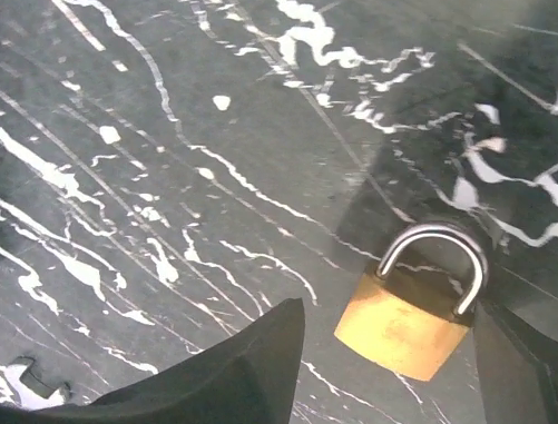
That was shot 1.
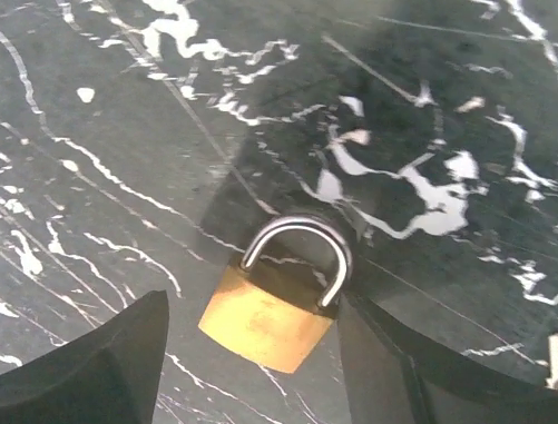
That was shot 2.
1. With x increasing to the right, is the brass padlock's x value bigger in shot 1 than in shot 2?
Yes
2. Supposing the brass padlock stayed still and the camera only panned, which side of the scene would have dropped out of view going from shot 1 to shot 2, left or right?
Left
